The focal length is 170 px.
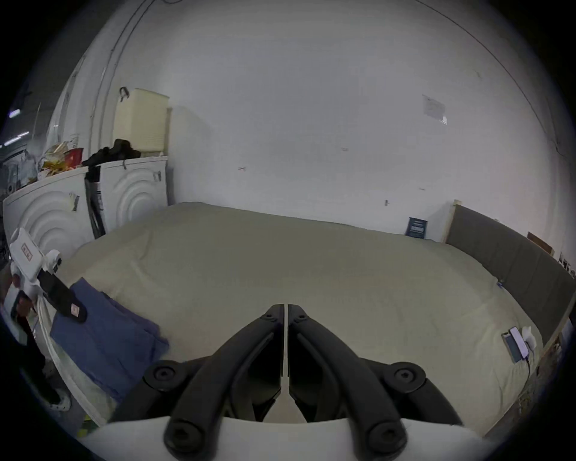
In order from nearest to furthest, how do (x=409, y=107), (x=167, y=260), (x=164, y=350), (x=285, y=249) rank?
(x=164, y=350) → (x=167, y=260) → (x=285, y=249) → (x=409, y=107)

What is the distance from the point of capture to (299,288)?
431 millimetres

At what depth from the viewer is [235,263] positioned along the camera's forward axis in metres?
0.500

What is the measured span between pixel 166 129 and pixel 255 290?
4.830 ft

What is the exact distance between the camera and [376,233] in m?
0.962

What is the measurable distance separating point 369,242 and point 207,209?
0.959 meters

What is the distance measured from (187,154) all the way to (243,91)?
0.612 meters

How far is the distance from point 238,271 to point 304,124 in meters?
0.924

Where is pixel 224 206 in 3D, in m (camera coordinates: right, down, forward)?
(-0.461, -0.177, 1.172)

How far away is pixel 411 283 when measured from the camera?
1.542ft

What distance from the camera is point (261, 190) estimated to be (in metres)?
1.097

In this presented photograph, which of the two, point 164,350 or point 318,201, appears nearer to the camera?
point 164,350

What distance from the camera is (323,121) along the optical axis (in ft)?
2.930

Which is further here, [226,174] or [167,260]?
[226,174]

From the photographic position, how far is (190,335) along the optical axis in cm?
24.8

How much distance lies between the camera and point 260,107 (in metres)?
0.906

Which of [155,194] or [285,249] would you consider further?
[155,194]

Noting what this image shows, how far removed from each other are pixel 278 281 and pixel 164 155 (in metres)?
1.406

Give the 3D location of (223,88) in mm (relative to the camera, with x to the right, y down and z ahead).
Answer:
(-449, -998, 867)

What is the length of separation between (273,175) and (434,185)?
3.793 ft

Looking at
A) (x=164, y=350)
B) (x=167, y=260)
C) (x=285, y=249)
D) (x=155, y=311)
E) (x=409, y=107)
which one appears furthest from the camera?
(x=409, y=107)

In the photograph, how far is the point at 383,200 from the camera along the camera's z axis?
1006 millimetres

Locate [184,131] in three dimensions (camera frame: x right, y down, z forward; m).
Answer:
(-0.788, -0.761, 1.006)
